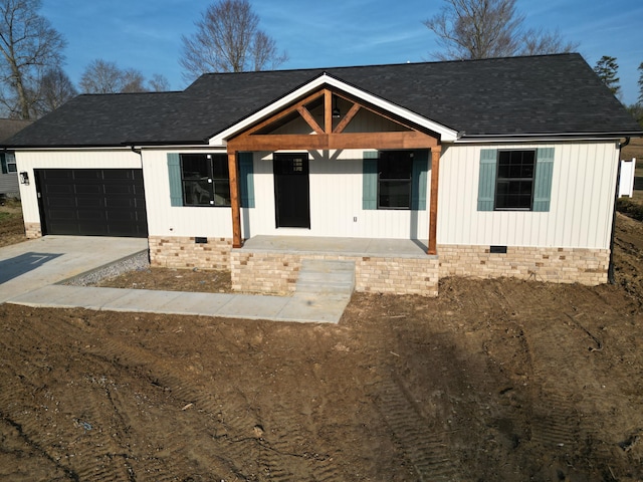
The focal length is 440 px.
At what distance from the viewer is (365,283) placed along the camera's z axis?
868cm

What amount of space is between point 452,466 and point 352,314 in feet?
12.5

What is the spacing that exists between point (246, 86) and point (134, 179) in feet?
14.3

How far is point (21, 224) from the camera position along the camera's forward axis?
1655 cm

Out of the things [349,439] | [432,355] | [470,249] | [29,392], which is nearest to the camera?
[349,439]

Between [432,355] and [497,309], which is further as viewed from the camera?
[497,309]

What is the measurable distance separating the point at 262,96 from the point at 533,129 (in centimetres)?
681

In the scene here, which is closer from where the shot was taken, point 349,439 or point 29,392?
point 349,439

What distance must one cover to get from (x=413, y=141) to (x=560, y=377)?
4.63m

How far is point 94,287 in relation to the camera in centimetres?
893

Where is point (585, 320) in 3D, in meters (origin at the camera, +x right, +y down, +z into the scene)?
(4.36, 1.32, 7.19)

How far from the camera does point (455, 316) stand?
7422mm

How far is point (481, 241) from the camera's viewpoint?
9.41 meters

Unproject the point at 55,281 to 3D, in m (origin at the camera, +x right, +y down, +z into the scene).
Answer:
(-5.61, 0.86, 9.20)

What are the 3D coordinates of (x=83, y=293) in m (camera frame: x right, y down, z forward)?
(-4.66, 1.04, 8.55)

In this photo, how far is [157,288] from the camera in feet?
30.0

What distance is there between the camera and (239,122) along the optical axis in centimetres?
838

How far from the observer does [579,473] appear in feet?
12.1

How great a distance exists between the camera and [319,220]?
1041cm

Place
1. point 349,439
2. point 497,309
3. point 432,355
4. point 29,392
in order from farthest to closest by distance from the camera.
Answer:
point 497,309, point 432,355, point 29,392, point 349,439

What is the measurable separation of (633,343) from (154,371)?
665 centimetres

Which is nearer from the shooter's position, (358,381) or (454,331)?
(358,381)

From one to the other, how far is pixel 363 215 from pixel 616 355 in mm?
5622
